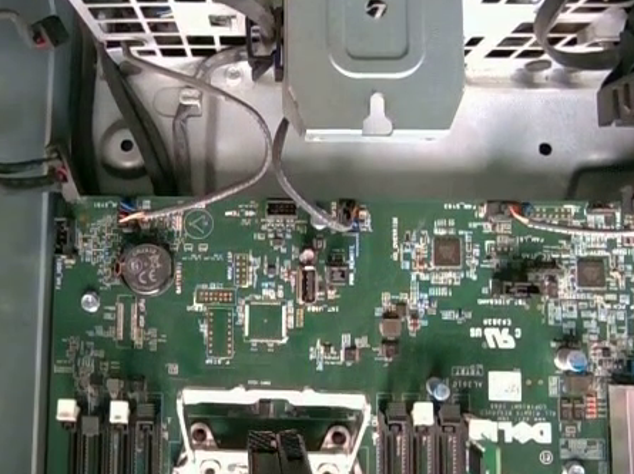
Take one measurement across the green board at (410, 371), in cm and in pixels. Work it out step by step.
Physical size ≈ 22.7 cm
Endpoints: (52, 355), (610, 381)
Size in pixels = √((610 − 52)² + (381 − 355)²) = 559 px
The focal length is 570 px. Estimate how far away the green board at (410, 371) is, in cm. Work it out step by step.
Depth = focal length × physical size / size in pixels = 570 × 22.7 / 559 = 23.1 cm
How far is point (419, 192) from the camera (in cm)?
24.8
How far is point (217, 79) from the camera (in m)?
0.253
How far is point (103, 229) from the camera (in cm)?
23.7
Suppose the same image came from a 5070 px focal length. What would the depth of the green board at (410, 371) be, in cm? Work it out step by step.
Depth = focal length × physical size / size in pixels = 5070 × 22.7 / 559 = 205.9 cm
